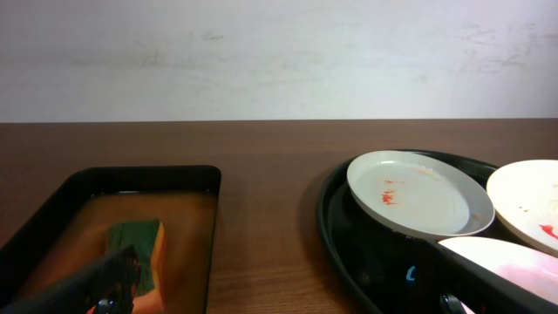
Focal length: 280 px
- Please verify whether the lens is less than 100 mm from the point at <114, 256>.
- Yes.
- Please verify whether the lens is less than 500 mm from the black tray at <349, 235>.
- Yes.
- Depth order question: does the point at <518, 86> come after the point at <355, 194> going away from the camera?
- Yes.
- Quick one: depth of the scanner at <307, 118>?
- Not in view.
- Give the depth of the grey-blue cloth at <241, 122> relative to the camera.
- No grey-blue cloth in view.
